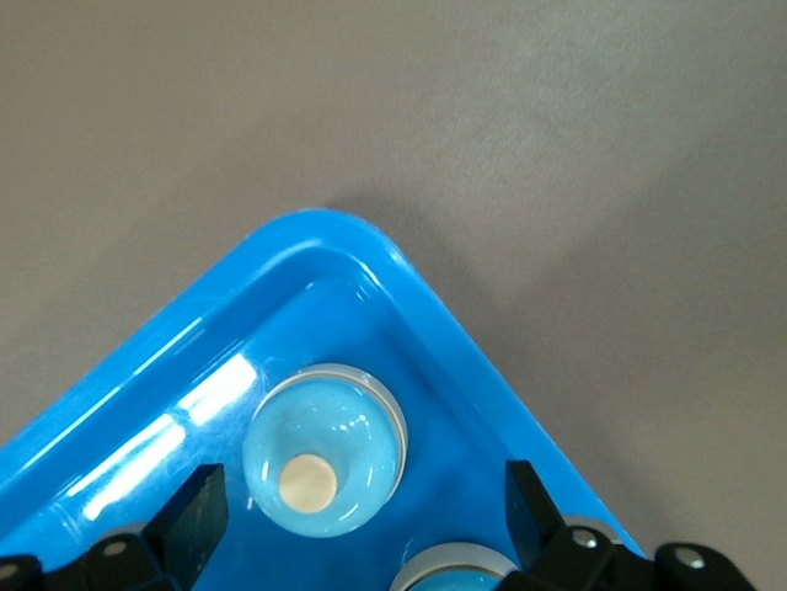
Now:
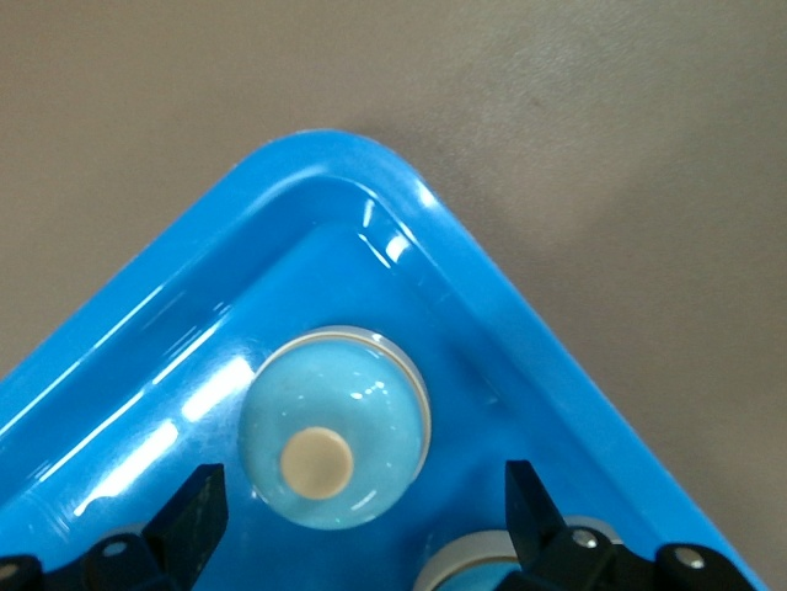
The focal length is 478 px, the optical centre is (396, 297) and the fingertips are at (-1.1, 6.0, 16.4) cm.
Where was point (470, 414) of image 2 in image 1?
[441, 440]
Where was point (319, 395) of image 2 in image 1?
[312, 426]
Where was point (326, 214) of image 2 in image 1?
[322, 271]
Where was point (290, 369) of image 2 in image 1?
[289, 404]
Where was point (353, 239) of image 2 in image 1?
[345, 291]
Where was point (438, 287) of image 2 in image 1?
[411, 338]
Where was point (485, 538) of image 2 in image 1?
[451, 549]
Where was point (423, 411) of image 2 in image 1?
[399, 439]
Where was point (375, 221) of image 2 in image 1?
[362, 280]
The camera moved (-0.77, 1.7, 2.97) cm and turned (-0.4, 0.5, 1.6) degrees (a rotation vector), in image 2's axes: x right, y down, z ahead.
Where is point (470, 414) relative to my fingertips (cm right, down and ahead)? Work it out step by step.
In image 1: (441, 440)
Lens distortion: small
With the camera's turn undone = (441, 440) rotated by (0.4, -0.5, -1.6) degrees = (441, 435)
Parallax in x = 441 - 470 = -29 px
Pixels from centre = 441 - 396 = 45 px
Depth = (focal length * move right - pixels from centre * move ahead) / parallax = (478 * (-0.77) - 45 * 2.97) / (-29) = (-368.06 - 133.65) / (-29) = -501.71 / (-29) = 17.3 cm
Right of the camera = (x - centre x) * depth / focal length = (470 - 396) * 17.3 / 478 = 2.7 cm
Down from the camera = (y - centre y) * depth / focal length = (414 - 297) * 17.3 / 478 = 4.2 cm
Offset = (right, down, depth) - fingertips = (2.7, 4.2, 17.3) - (-1.1, 6.0, 16.4) = (3.8, -1.8, 0.9) cm
Between the fingers? maybe
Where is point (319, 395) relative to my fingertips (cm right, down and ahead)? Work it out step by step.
In image 1: (312, 426)
Lens distortion: small
With the camera's turn undone = (312, 426) rotated by (0.4, -0.5, -1.6) degrees = (311, 425)
Parallax in y = 425 - 395 = 30 px
Pixels from centre = 425 - 297 = 128 px
Depth = (focal length * move down - pixels from centre * move ahead) / parallax = (478 * 1.7 - 128 * 2.97) / 30 = (812.6 - 380.16) / 30 = 432.44 / 30 = 14.4 cm
Right of the camera = (x - centre x) * depth / focal length = (319 - 396) * 14.4 / 478 = -2.3 cm
Down from the camera = (y - centre y) * depth / focal length = (395 - 297) * 14.4 / 478 = 3.0 cm
Offset = (right, down, depth) - fingertips = (-2.3, 3.0, 14.4) - (-1.1, 6.0, 16.4) = (-1.2, -3.0, -2.0) cm
Between the fingers? no
